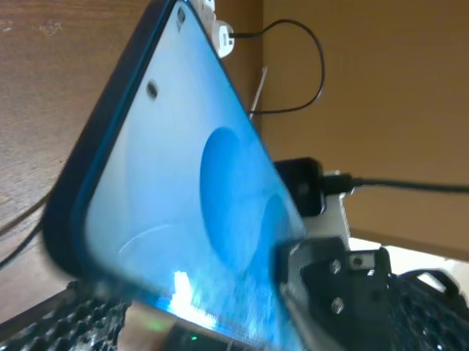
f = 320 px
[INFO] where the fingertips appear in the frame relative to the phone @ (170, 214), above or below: below
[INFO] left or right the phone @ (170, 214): left
